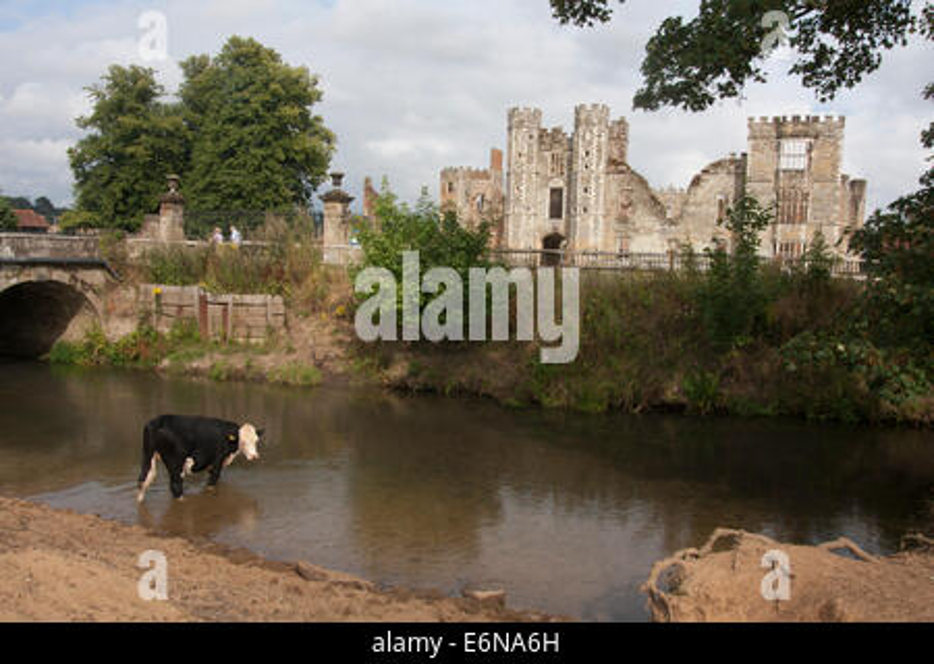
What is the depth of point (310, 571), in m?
7.320
